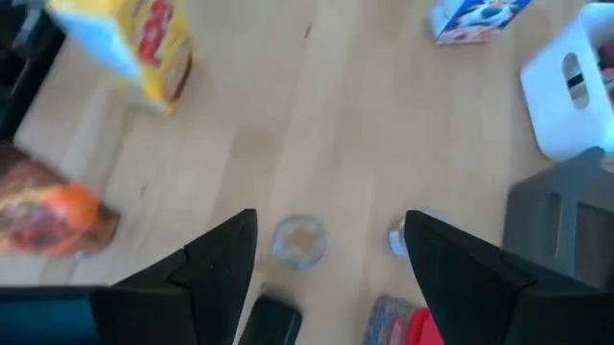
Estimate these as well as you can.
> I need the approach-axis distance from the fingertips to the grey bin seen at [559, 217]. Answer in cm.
11.5cm.
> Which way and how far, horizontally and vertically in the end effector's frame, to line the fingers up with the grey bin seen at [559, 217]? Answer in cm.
18.6cm to the right, 6.1cm down.
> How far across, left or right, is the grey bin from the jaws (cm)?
18.6cm to the right.
